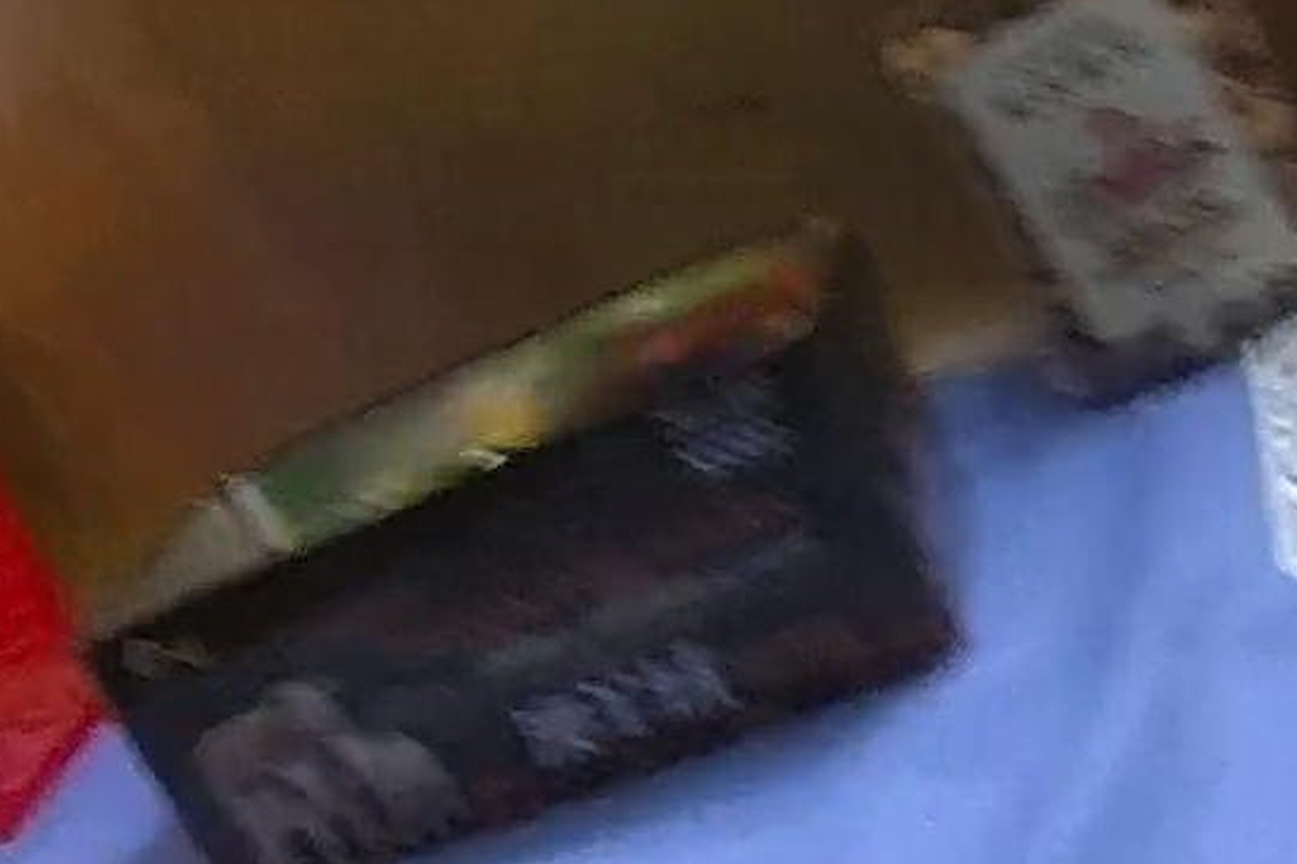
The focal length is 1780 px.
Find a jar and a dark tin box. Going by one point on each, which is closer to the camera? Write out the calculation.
Jar: pixel (1067, 22), depth ≈ 43.8 cm
Dark tin box: pixel (629, 539), depth ≈ 38.9 cm
Compare the depths: 38.9 < 43.8
Answer: dark tin box
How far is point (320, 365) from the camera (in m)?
0.645
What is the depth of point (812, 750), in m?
0.386
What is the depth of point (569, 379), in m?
0.522
